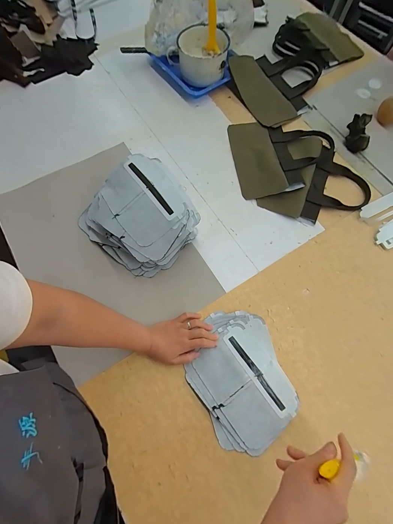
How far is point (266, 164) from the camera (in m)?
0.626
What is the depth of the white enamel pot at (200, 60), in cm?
70.3
